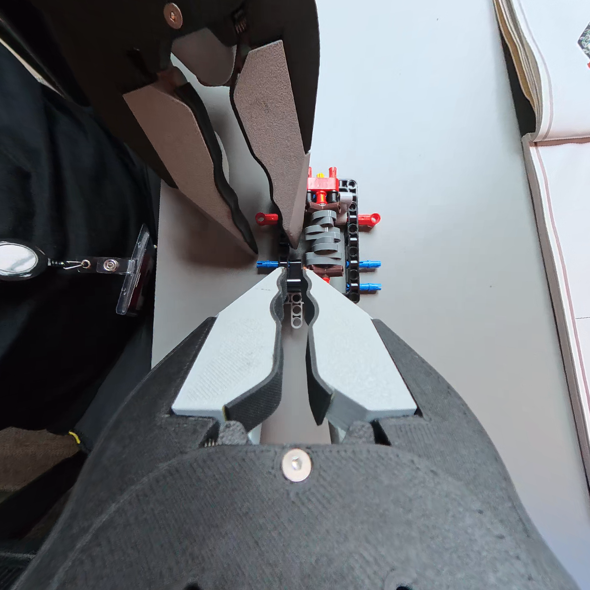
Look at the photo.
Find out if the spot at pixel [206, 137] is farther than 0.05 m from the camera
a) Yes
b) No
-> a)
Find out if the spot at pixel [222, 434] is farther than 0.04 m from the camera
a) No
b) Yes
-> b)
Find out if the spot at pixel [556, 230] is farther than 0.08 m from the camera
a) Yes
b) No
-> a)
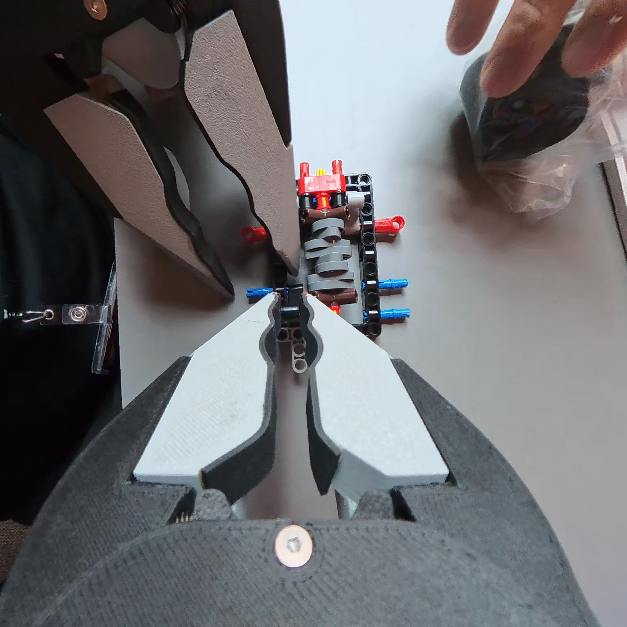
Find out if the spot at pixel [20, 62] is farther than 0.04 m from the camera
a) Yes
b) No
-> a)
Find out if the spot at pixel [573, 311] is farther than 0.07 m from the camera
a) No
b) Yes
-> b)
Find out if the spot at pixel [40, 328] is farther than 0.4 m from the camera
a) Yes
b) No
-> b)
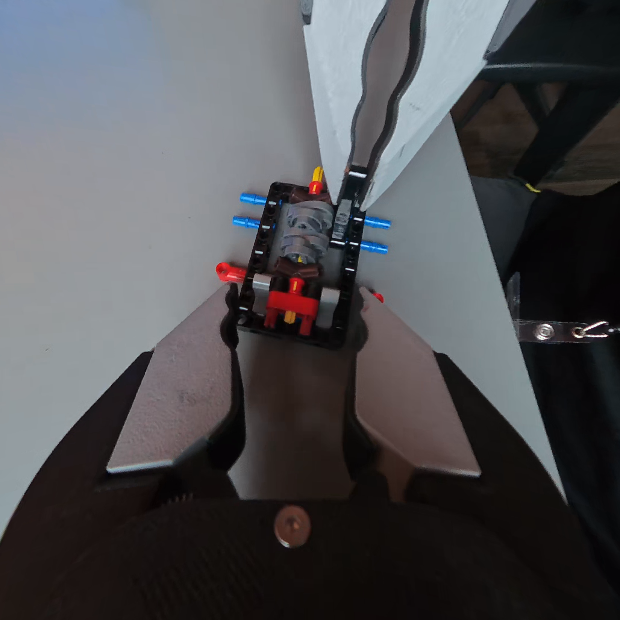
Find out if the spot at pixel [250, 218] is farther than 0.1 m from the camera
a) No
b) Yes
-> b)
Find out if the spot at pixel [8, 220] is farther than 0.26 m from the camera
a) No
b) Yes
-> a)
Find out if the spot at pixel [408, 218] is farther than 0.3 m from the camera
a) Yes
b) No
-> b)
